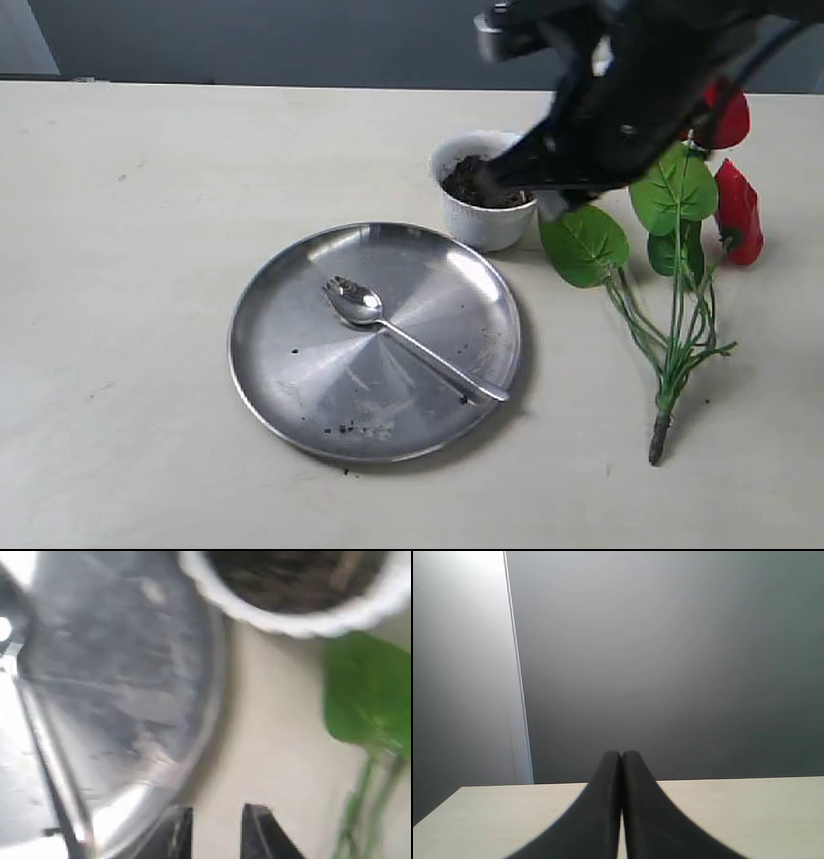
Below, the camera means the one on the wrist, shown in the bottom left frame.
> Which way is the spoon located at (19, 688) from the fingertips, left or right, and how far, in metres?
It comes to 0.118 m to the left.
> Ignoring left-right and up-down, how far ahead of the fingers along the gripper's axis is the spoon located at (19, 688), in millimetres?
166 mm forward.
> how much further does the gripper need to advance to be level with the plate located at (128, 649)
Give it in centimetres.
Around 17.5 cm forward.
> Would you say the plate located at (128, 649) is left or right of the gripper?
Left for the plate located at (128, 649).
